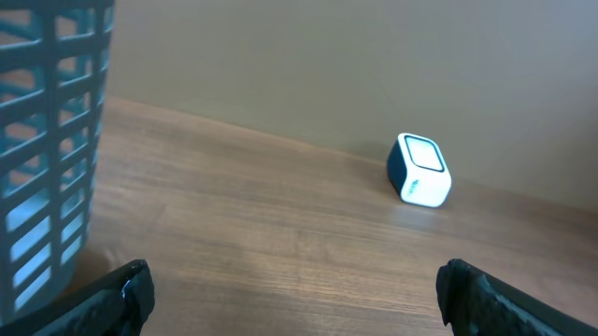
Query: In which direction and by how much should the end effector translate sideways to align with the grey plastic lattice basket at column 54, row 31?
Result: Approximately 11.2 centimeters left.
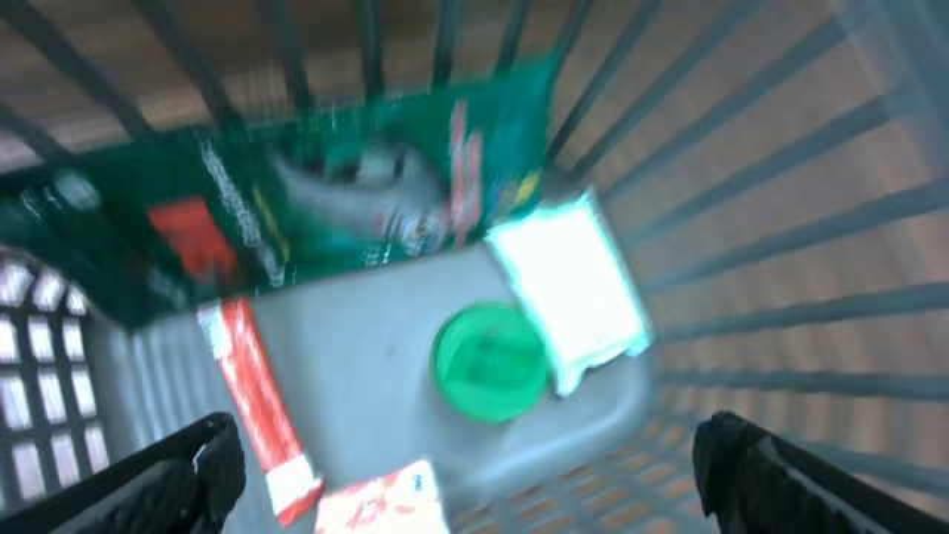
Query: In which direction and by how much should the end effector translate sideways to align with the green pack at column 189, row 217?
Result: Approximately 15.4 centimeters left.
